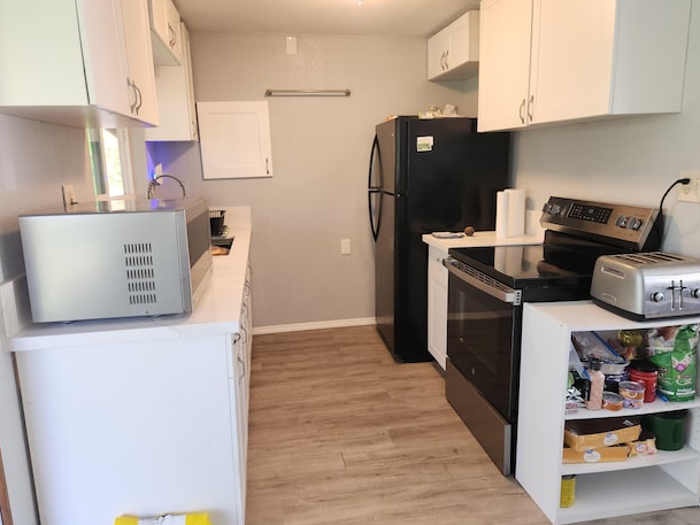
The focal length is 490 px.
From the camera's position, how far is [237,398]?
1.60 meters

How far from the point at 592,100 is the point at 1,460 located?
7.64ft

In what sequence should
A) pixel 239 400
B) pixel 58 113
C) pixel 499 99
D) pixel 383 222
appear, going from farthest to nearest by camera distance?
pixel 383 222
pixel 499 99
pixel 239 400
pixel 58 113

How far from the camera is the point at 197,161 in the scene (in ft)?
11.7

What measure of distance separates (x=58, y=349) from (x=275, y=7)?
234 cm

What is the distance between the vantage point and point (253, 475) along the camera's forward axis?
2.17 metres

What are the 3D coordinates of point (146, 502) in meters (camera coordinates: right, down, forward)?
(-0.65, 0.76, 1.55)

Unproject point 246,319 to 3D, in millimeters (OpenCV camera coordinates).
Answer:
(-529, 294, 2507)

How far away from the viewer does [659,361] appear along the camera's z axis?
1.86 meters

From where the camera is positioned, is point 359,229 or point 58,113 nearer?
point 58,113

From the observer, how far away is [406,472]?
85.3 inches

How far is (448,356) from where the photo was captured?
268 cm

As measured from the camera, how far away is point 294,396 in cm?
286

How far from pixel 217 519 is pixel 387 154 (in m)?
2.36

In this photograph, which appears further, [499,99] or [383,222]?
[383,222]

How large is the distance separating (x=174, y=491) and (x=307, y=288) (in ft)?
7.89

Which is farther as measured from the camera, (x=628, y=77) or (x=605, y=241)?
(x=605, y=241)

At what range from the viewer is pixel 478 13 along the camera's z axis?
116 inches

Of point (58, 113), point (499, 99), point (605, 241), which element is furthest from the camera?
point (499, 99)

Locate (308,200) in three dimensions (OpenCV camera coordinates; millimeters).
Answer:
(-319, -478, 3779)

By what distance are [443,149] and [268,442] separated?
6.50ft

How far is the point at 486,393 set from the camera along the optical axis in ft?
7.36

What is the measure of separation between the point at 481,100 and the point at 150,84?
6.15ft
